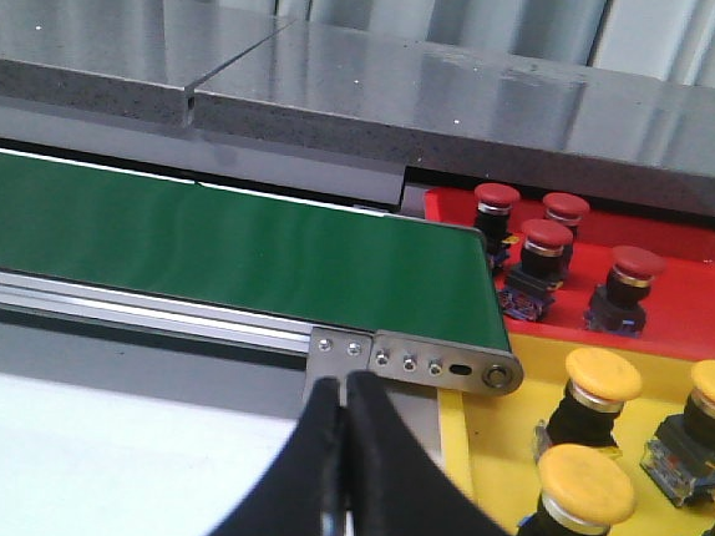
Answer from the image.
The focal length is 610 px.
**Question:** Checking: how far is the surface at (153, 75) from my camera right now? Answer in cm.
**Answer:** 61.6cm.

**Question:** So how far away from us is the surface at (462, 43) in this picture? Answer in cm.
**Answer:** 122.8cm.

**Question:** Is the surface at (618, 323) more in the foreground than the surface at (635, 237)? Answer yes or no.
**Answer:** Yes.

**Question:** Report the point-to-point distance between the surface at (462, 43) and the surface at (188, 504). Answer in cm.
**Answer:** 112.3cm.

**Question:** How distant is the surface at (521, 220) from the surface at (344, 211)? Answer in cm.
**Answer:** 25.1cm.

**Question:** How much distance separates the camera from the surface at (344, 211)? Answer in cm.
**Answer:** 45.8cm.

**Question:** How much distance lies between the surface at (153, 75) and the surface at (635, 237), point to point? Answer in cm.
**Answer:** 51.5cm.

